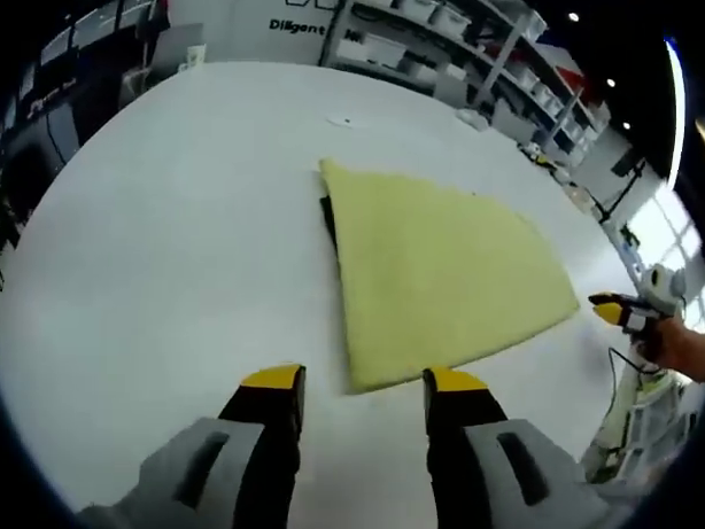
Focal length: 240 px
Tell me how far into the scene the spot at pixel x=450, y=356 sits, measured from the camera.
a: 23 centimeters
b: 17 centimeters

b

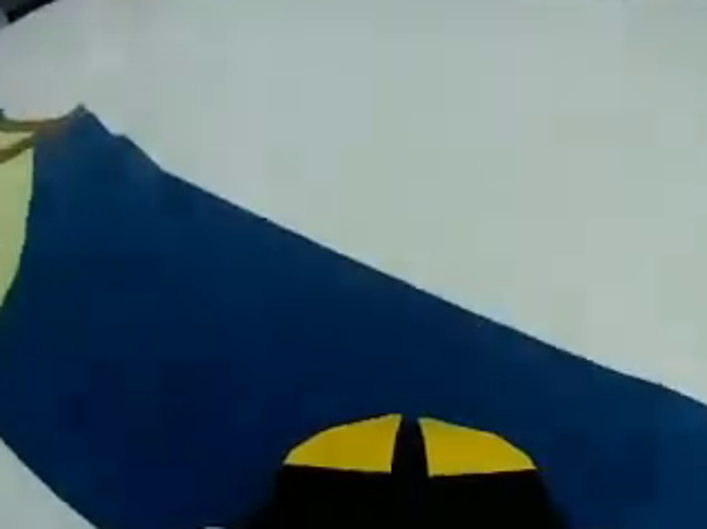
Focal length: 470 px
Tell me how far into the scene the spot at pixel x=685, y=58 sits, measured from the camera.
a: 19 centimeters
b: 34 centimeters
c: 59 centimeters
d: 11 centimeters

b

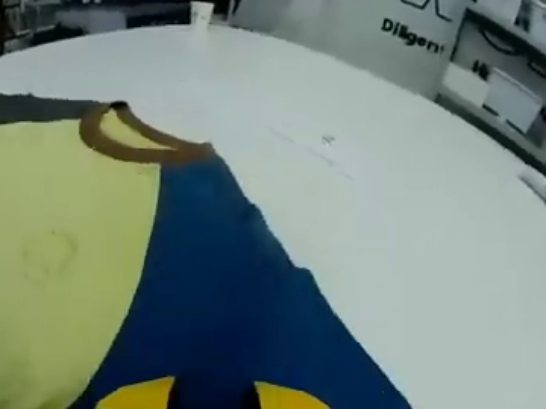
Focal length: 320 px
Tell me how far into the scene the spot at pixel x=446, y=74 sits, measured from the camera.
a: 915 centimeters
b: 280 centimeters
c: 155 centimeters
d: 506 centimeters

c

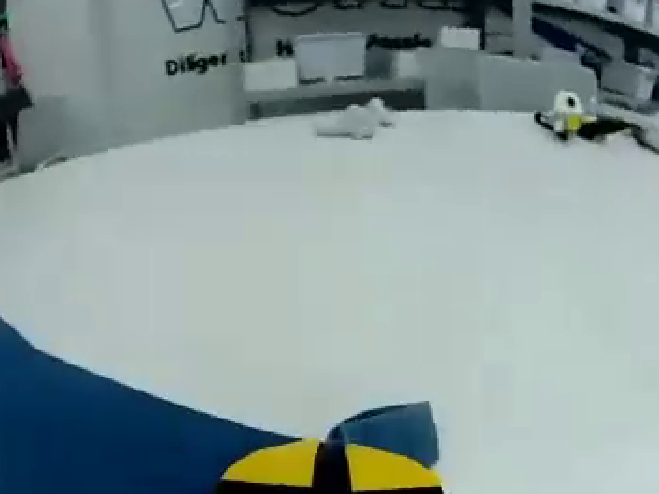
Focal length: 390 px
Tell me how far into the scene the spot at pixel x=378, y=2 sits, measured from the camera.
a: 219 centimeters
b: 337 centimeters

a

